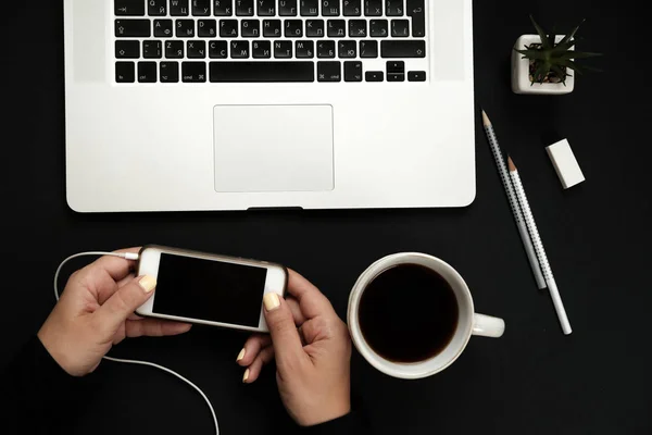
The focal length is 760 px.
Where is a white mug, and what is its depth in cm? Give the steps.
Location: (463, 319)
Opposite edges: (349, 307), (504, 330)
Span in pixels = sqrt((504 - 349)^2 + (330 - 307)^2) = 157 px
True span: about 12.8 cm
Depth = focal length * true span / span in pixels = 760 * 12.8 / 157 = 62.0 cm
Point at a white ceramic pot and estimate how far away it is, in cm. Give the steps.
Location: (524, 72)
Opposite edges: (512, 50), (562, 94)
Span in pixels = sqrt((562 - 512)^2 + (94 - 50)^2) = 67 px
True span: about 6.0 cm
Depth = focal length * true span / span in pixels = 760 * 6.0 / 67 = 68.1 cm
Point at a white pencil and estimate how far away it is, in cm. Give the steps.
Location: (513, 200)
Opposite edges: (483, 111), (543, 287)
Span in pixels = sqrt((543 - 483)^2 + (287 - 111)^2) = 186 px
True span: about 17.2 cm
Depth = focal length * true span / span in pixels = 760 * 17.2 / 186 = 70.3 cm
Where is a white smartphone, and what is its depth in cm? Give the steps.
Location: (209, 287)
Opposite edges: (138, 275), (281, 295)
Span in pixels = sqrt((281 - 138)^2 + (295 - 275)^2) = 144 px
True span: about 12.3 cm
Depth = focal length * true span / span in pixels = 760 * 12.3 / 144 = 64.9 cm
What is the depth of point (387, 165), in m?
0.663
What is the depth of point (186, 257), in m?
0.637
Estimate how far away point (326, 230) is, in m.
0.691
